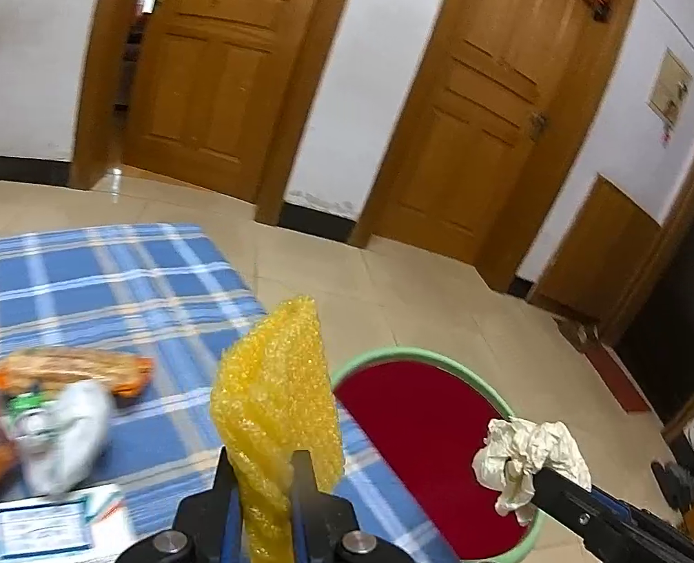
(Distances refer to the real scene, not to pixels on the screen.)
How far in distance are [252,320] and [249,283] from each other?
1.119 m

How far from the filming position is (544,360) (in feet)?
6.077

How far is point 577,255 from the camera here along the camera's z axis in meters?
2.237

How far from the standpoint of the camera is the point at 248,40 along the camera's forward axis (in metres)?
1.692

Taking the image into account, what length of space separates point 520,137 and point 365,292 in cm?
129.9

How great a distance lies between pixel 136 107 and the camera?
1849mm

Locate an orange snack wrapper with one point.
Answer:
[77, 367]

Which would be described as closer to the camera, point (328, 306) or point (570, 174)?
point (328, 306)

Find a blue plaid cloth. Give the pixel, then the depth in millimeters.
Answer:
(70,281), 306 millimeters

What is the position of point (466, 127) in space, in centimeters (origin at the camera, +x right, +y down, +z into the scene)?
(63.3, -79.9, 203.0)

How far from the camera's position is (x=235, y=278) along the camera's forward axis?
399 millimetres

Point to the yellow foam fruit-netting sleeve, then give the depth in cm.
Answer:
(277, 420), 10.2 cm

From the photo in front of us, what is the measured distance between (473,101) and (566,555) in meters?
1.950

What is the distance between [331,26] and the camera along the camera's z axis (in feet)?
4.910

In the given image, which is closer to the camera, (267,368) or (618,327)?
(267,368)

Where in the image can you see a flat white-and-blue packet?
(43, 534)

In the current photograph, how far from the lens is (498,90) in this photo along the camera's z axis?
1.941 m

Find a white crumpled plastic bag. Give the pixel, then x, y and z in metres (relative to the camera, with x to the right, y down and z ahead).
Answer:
[70, 438], at (-0.123, 0.068, 0.151)

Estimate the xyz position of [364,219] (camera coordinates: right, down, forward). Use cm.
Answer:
(8.5, -29.3, 198.2)

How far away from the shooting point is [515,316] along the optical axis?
7.003 feet

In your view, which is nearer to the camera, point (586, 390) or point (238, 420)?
point (238, 420)

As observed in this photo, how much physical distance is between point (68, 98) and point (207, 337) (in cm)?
174.7
